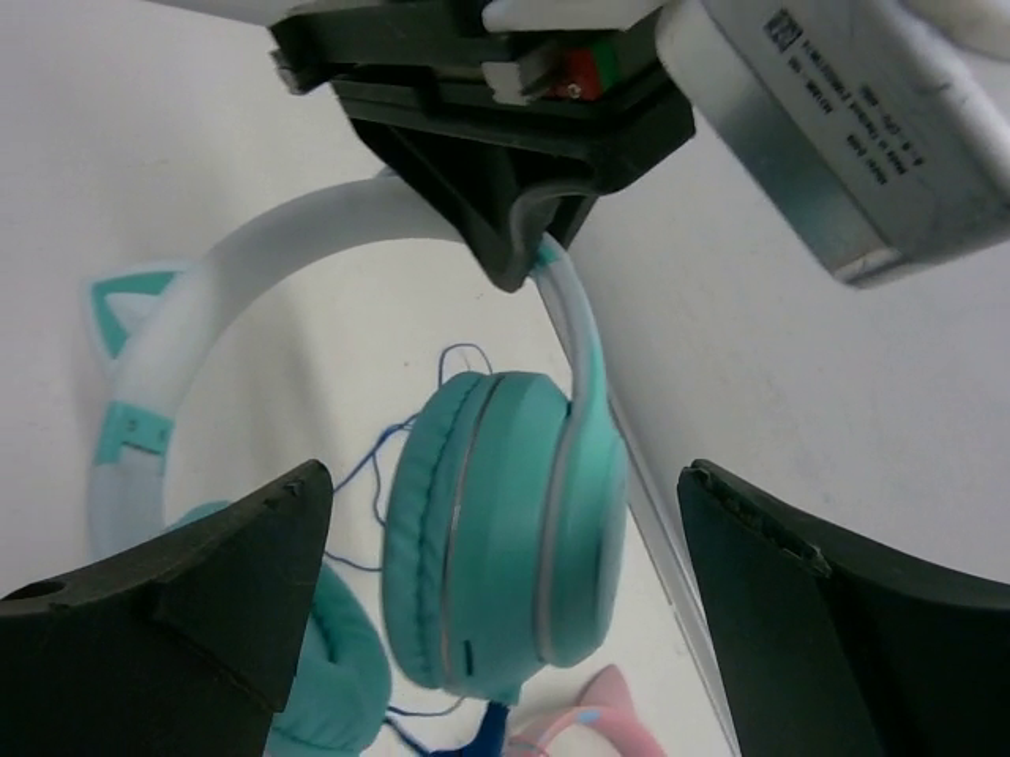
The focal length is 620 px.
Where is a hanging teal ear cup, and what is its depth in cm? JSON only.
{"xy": [505, 536], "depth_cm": 13.5}
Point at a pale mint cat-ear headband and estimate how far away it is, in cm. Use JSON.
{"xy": [237, 300], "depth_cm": 22.1}
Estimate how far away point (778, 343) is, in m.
0.510
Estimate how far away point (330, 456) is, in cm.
43.1
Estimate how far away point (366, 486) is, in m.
0.435
